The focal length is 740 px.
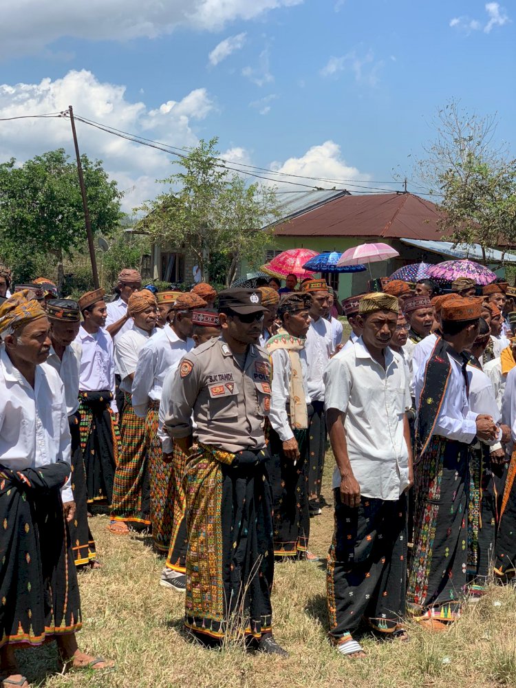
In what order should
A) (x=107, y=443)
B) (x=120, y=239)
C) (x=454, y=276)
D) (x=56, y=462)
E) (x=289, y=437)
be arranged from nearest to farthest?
(x=56, y=462) → (x=289, y=437) → (x=107, y=443) → (x=454, y=276) → (x=120, y=239)

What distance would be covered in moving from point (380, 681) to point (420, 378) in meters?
1.99

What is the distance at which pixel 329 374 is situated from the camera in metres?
4.41

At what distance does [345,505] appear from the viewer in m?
4.37

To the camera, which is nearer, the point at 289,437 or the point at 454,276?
the point at 289,437

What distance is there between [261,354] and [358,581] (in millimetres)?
1472

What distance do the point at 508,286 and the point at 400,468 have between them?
17.4ft

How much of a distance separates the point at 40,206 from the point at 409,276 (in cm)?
2797

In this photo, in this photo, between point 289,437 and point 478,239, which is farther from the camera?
point 478,239

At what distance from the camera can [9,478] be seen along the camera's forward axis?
3609mm

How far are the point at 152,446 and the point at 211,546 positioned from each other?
220cm

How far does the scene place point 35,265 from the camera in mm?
40625

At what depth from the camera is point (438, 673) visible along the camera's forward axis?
4.10 m

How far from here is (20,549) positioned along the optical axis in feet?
11.9

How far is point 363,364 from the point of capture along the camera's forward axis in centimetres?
438

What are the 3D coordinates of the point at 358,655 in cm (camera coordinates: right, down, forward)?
(58, 180, 429)

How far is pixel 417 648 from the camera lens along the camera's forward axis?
14.2ft

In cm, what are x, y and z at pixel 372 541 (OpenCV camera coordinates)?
(68, 117, 439)

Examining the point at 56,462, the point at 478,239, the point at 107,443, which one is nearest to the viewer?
the point at 56,462

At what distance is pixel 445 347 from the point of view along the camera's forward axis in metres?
4.80

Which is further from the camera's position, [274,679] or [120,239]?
[120,239]

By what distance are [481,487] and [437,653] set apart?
4.91 feet

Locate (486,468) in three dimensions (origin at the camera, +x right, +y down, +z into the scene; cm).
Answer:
(167, 91, 541)
